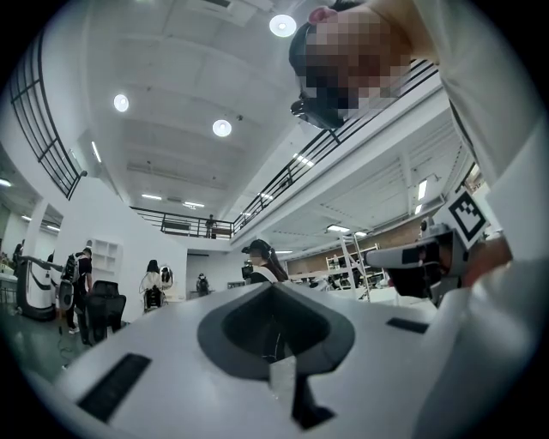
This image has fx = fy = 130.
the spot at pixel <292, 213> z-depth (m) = 2.56
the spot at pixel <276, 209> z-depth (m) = 2.87
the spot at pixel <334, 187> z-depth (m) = 1.88
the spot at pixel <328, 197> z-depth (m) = 2.14
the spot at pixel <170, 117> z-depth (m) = 2.96
